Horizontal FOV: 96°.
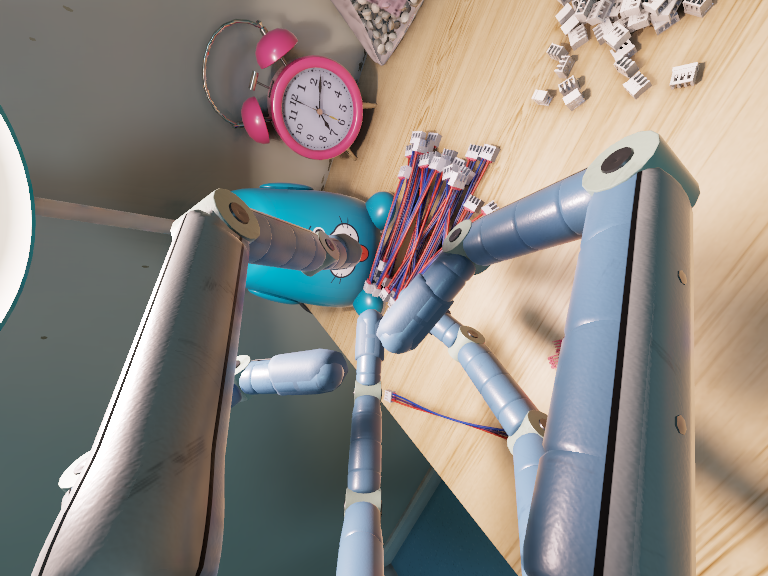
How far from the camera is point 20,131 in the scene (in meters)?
0.251

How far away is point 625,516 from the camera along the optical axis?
1.33 inches

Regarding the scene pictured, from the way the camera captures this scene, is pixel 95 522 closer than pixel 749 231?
Yes

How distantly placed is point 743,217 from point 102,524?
0.220m

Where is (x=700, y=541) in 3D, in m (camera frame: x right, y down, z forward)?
(0.138, 0.111, 0.151)

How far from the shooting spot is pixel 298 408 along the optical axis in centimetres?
58.1

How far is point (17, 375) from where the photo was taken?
1.069 ft

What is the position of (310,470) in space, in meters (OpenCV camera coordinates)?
(-0.148, 0.368, 0.697)

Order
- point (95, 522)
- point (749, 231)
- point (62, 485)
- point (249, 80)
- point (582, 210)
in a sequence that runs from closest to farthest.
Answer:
point (95, 522) < point (582, 210) < point (62, 485) < point (749, 231) < point (249, 80)

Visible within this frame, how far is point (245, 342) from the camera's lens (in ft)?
1.490

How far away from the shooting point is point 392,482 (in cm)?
96.9

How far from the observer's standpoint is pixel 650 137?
0.198 ft

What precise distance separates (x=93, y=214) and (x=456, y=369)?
0.273 m

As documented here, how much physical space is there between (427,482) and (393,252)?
41.20 inches

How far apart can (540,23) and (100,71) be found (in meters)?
0.314

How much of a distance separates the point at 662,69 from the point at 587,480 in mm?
220

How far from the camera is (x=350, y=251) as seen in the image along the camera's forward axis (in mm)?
145

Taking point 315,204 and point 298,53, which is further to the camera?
point 298,53

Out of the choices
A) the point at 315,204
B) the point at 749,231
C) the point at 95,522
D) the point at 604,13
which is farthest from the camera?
the point at 315,204

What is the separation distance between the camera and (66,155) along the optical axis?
27.1 centimetres

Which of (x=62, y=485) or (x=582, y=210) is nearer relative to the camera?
(x=582, y=210)

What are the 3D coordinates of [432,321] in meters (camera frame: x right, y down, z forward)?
(0.015, 0.010, 0.108)

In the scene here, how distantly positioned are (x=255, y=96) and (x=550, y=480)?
37.5cm
